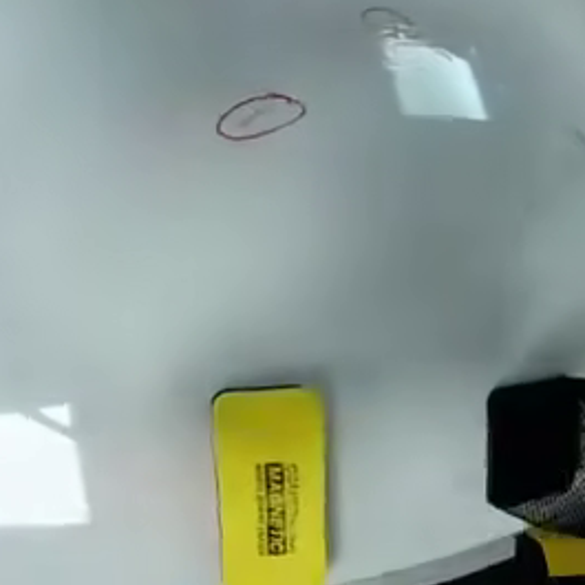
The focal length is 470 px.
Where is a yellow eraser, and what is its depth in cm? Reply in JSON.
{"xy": [268, 431], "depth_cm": 20.1}
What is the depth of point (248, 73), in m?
0.233
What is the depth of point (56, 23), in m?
0.223
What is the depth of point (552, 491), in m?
0.232
